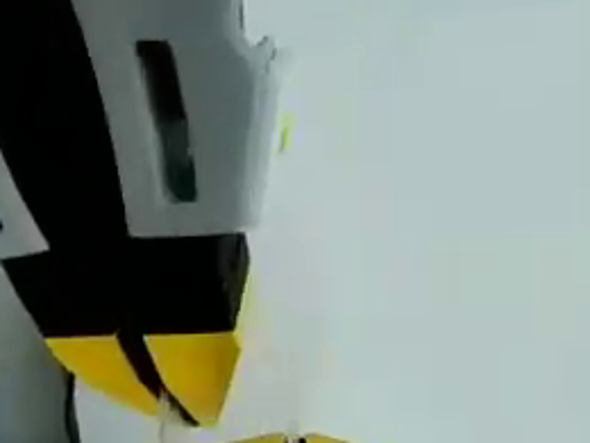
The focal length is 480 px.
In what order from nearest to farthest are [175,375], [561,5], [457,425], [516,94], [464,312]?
[175,375]
[457,425]
[464,312]
[516,94]
[561,5]

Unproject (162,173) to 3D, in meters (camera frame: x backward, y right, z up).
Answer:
(-0.075, -0.021, 0.008)

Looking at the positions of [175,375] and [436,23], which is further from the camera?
[436,23]

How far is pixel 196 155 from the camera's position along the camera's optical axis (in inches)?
2.86

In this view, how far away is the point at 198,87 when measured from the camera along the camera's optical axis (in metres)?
0.07

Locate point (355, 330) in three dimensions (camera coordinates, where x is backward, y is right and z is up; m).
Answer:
(-0.391, 0.050, -0.091)

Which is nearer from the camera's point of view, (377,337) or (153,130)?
(153,130)

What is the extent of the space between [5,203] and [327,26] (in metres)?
0.59

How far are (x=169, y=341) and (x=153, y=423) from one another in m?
0.27

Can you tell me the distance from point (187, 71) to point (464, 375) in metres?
0.39

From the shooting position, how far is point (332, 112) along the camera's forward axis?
517 mm

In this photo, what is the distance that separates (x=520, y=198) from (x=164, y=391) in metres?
0.48

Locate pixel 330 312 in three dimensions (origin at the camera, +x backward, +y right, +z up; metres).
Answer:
(-0.396, 0.029, -0.076)

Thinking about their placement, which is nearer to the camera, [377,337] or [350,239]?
[377,337]

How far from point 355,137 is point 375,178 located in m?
0.06

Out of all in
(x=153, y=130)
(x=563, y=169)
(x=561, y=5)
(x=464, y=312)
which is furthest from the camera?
(x=561, y=5)

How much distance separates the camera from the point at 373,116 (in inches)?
20.59

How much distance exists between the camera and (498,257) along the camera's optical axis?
0.45 m

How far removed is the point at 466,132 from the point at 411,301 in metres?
0.23

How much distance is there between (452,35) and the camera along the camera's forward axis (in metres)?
0.64

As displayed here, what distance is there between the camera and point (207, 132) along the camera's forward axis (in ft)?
0.23

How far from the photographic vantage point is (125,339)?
104mm

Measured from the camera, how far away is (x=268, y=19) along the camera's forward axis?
1.945 ft
